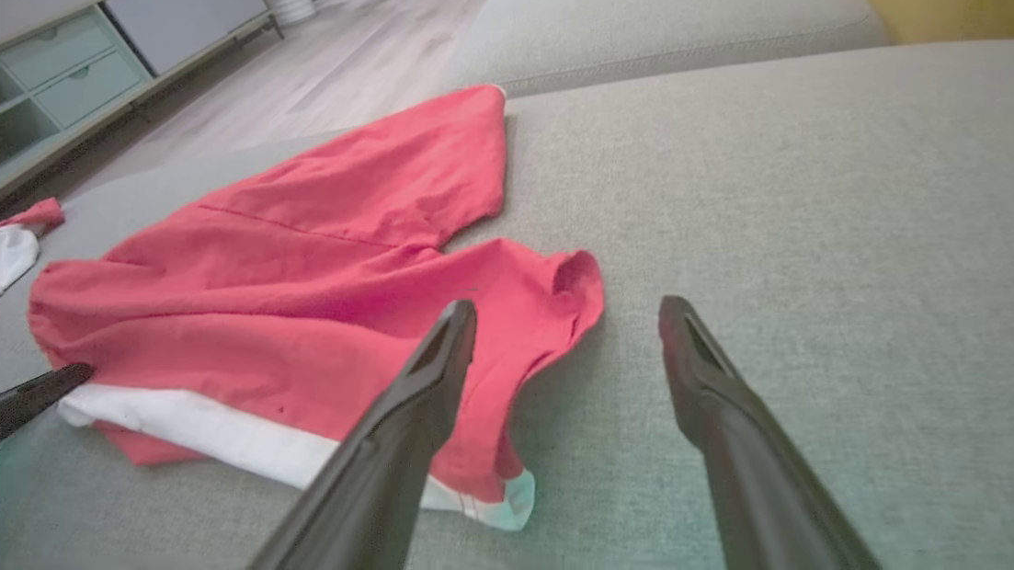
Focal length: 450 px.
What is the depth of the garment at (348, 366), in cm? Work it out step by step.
Actual size: about 22.1 cm
Endpoints: (135, 461), (594, 259)
Apparent size = sqrt((594 - 135)^2 + (461 - 259)^2) = 501 px
Distance = focal length * actual size / apparent size = 450 * 22.1 / 501 = 19.9 cm
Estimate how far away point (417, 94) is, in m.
1.521
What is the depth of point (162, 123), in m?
1.968
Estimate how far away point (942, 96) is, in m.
0.273
